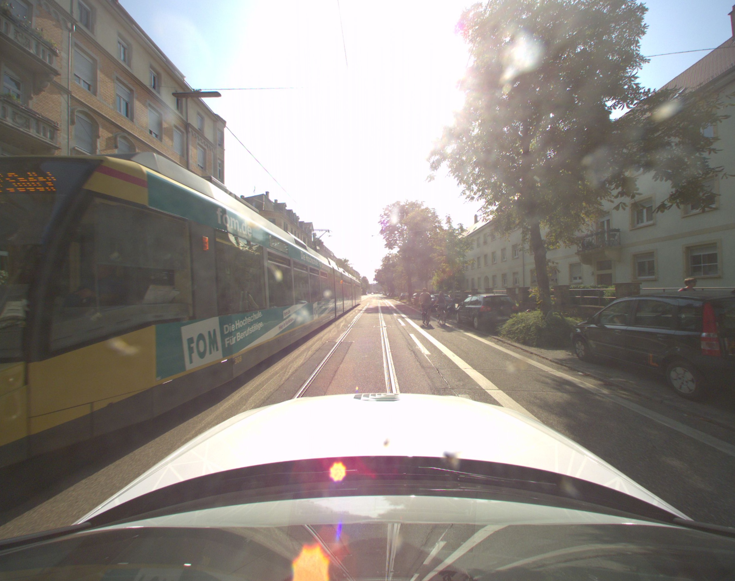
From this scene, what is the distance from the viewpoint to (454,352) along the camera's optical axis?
7.15 meters

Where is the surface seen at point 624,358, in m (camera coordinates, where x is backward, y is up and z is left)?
(-5.06, -1.27, -4.63)

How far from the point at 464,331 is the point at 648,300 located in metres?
7.17

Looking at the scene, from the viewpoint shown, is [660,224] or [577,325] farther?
[660,224]

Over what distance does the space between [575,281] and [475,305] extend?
1478cm

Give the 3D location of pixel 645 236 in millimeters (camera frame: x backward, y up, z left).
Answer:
(-15454, 2919, -15357)

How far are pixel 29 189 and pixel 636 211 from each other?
10508 millimetres

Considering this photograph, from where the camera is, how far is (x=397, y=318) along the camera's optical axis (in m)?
16.9

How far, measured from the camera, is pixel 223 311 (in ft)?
13.8

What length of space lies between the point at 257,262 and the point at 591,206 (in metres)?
11.6

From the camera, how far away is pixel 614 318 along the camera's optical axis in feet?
18.1

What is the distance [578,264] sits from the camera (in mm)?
20965

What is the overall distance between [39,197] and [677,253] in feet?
72.4

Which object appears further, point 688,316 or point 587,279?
point 587,279

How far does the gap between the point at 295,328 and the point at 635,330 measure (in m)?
7.11

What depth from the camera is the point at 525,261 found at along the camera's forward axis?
28.1 metres

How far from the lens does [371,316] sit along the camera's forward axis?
727 inches

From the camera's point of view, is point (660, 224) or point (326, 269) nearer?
point (326, 269)

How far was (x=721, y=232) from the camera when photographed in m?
12.1

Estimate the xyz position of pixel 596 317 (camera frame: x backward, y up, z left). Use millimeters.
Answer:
(-5862, -594, -4763)

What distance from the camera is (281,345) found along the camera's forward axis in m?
6.35

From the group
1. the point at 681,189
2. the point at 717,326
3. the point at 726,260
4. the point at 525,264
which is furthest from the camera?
the point at 525,264

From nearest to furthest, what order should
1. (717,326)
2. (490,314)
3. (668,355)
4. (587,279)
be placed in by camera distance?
1. (717,326)
2. (668,355)
3. (490,314)
4. (587,279)
